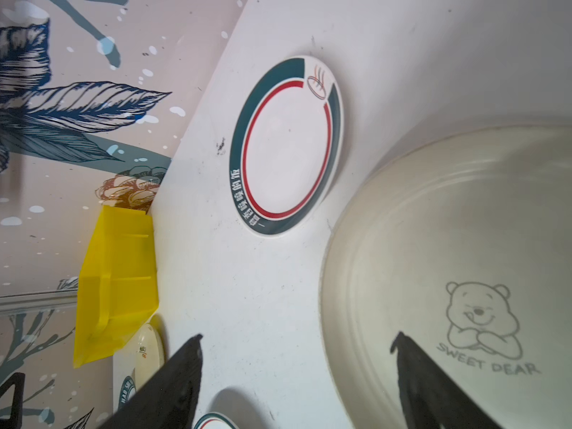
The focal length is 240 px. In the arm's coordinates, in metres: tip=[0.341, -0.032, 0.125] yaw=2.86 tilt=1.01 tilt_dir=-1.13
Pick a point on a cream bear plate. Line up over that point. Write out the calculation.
Cream bear plate: at (478, 230)
Going straight down, the gripper lands at: (408, 313)
Error right in the picture ≈ 0.047 m
Error up in the picture ≈ 0.050 m
Picture right, in the arm's axes = (cos(yaw), sin(yaw)) = (cos(2.86), sin(2.86)) = (-0.961, 0.278)
Picture up, in the arm's axes = (-sin(yaw), cos(yaw)) = (-0.278, -0.961)
Move = error right × picture right + error up × picture up = 0.047 × (-0.961, 0.278) + 0.050 × (-0.278, -0.961) = (-0.059, -0.035) m
New position = tip + move = (0.341, -0.032) + (-0.059, -0.035) = (0.282, -0.067) m
Distance to move = √((-0.059)² + (-0.035)²) = 0.069 m
Lined up to begin with (within 0.02 m)? 0.069 ≥ 0.02, so no
